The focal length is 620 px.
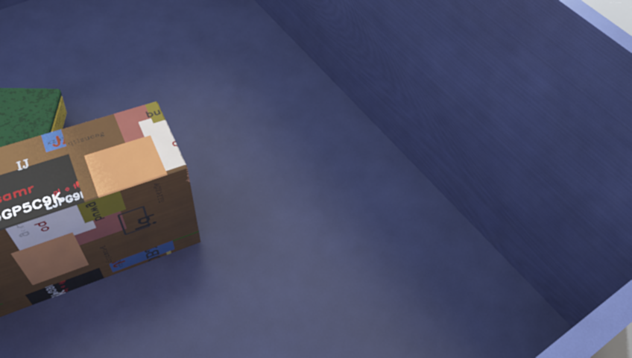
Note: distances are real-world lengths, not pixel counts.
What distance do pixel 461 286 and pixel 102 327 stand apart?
26.8 cm

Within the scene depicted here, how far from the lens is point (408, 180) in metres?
0.533

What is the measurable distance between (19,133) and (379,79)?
297 mm

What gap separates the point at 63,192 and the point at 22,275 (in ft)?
0.238

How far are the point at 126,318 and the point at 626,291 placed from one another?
0.335 metres

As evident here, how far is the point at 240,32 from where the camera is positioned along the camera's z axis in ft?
2.071

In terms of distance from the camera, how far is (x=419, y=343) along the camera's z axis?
446 millimetres

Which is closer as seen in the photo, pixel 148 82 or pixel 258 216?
pixel 258 216

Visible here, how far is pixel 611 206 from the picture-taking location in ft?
1.234

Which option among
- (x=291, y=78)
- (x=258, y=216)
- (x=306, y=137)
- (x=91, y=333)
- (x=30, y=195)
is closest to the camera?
(x=30, y=195)

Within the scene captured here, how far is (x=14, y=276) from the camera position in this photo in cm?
41.0

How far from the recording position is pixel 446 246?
496 mm

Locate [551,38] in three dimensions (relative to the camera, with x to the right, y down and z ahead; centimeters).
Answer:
(13.7, -8.1, 35.7)

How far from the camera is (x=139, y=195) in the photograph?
40.5 cm

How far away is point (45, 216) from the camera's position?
379mm

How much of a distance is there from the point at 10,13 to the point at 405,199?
17.42 inches

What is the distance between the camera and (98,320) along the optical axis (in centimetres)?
44.2

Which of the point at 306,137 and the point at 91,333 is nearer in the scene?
the point at 91,333

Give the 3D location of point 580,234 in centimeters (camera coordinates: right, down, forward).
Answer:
(17.6, 3.7, 41.0)

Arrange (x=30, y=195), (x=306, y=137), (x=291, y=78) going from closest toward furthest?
(x=30, y=195) → (x=306, y=137) → (x=291, y=78)

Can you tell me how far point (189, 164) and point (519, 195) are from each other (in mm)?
270

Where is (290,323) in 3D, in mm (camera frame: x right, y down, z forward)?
(-19, 105, 450)

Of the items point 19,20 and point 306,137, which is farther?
point 19,20
